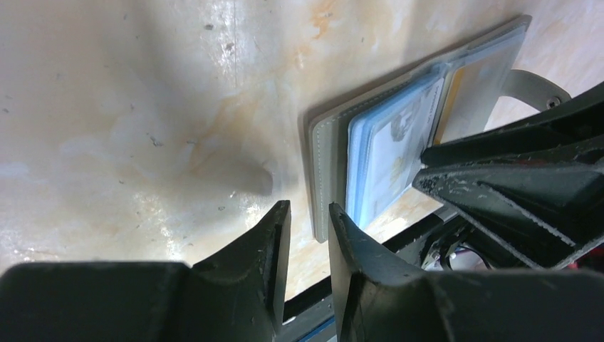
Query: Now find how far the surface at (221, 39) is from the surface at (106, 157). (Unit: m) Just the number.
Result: 0.051
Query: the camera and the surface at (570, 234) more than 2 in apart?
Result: yes
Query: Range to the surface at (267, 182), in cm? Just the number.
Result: 14.5
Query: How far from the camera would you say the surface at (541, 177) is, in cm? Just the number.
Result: 13.7
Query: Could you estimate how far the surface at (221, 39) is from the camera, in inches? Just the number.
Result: 3.7
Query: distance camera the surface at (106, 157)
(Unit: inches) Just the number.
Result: 3.7
